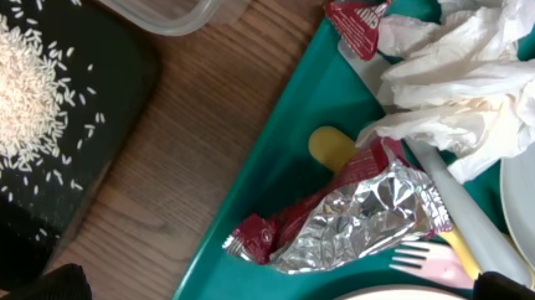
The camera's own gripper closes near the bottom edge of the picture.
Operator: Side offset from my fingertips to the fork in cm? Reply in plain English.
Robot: Approximately 8.9 cm right.
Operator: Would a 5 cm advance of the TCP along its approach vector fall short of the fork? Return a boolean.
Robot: true
